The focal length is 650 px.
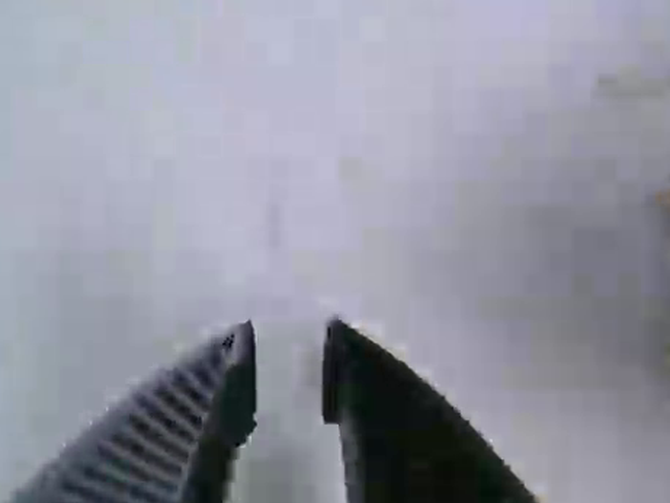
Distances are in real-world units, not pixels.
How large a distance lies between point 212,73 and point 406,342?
97mm

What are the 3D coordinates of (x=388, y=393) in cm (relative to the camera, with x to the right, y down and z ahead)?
(0.9, 2.4, 11.2)

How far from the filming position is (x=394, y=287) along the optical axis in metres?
0.157

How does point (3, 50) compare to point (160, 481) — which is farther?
point (3, 50)

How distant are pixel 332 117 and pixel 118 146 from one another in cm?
6.9

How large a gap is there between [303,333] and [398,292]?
2.6 cm

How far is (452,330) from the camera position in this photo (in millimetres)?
150

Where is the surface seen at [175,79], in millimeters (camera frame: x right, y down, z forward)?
(-48, -52, 194)

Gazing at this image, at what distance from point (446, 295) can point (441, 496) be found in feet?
0.222

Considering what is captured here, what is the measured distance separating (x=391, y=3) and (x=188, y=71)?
63mm

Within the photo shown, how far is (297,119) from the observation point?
176 mm

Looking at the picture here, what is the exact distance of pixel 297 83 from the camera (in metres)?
0.179

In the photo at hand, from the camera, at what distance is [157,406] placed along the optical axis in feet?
0.351

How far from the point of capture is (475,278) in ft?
0.495

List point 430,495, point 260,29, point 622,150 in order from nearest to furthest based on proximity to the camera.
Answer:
point 430,495 < point 622,150 < point 260,29

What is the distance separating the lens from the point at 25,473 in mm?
178

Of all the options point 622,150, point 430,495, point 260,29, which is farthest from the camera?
point 260,29

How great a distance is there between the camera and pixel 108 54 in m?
0.205

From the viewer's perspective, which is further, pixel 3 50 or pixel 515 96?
pixel 3 50

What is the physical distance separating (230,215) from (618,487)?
108mm

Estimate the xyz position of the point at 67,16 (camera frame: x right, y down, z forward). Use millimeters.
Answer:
(-90, -79, 215)

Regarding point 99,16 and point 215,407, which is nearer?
point 215,407

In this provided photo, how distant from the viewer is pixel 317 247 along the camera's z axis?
6.52 inches
